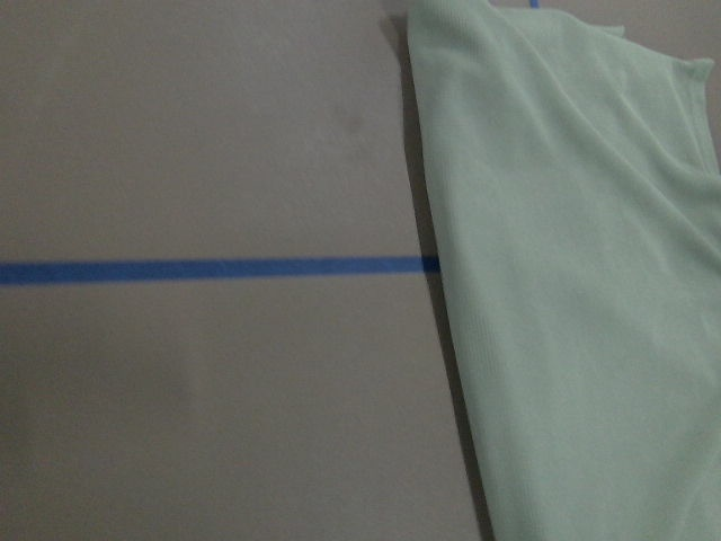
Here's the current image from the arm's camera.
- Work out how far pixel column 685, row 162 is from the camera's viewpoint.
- 17.6 inches
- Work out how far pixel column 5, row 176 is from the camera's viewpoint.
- 8.6 inches
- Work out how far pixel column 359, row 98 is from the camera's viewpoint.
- 12.1 inches
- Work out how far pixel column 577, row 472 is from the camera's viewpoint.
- 12.2 inches
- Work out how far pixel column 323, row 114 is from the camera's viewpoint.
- 11.5 inches
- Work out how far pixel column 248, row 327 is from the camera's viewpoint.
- 9.7 inches
